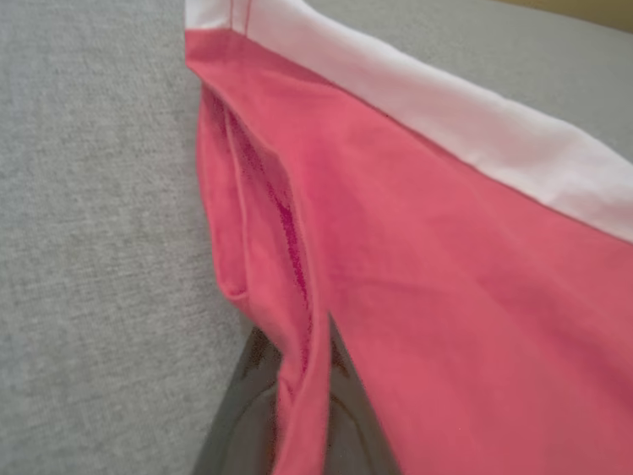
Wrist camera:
Checking: how far is the point at [429, 189] from my camera right now?
0.141 m.
Which has the lower depth value, the point at [592, 35] or the point at [625, 110]?
The point at [625, 110].
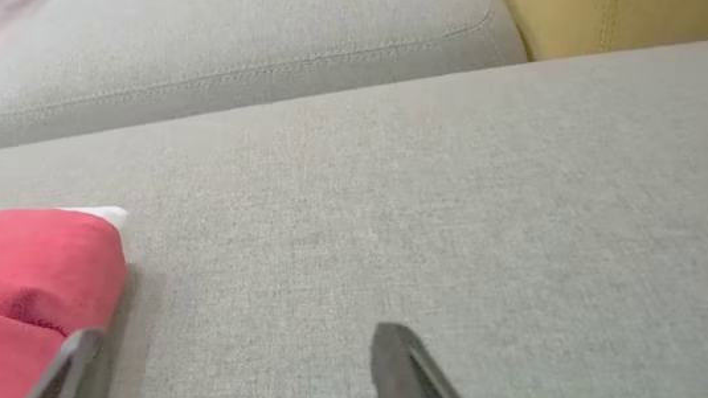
Checking: how far is the point at [184, 331] from my camera right now?
0.233 m.
Which has the lower depth value, the point at [222, 356] or the point at [679, 90]?
The point at [222, 356].
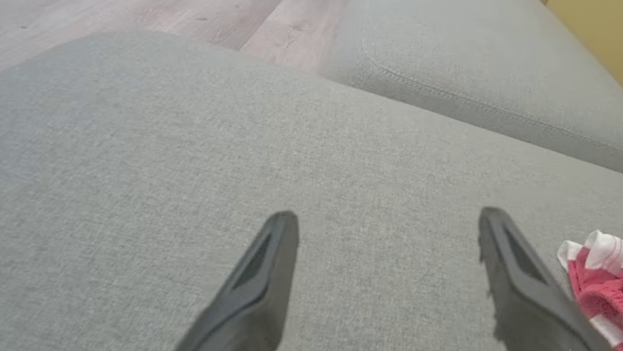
Checking: how far is the point at [559, 113] from my camera right now?
0.611 m.
Which has the lower depth value, the point at [561, 35] or the point at [236, 152]?
The point at [236, 152].
